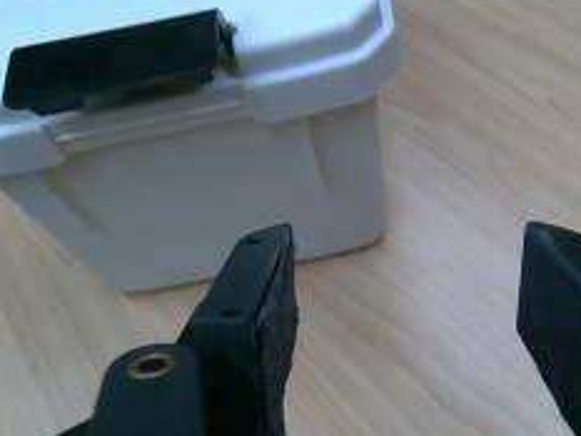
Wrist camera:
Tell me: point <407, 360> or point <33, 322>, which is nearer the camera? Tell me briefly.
Closer: point <407, 360>

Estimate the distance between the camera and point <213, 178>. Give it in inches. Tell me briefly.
Roughly 9.0 inches from the viewpoint.

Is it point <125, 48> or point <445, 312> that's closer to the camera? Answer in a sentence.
Point <125, 48> is nearer.

